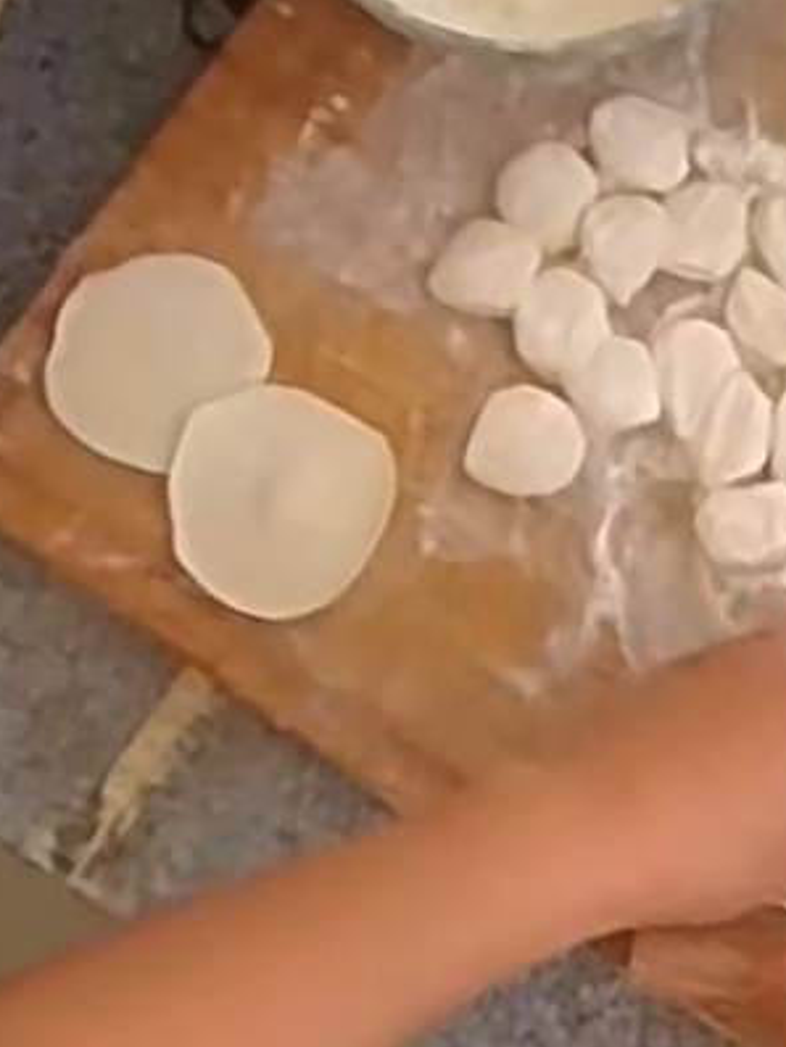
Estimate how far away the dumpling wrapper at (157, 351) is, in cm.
61.4
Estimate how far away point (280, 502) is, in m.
0.602
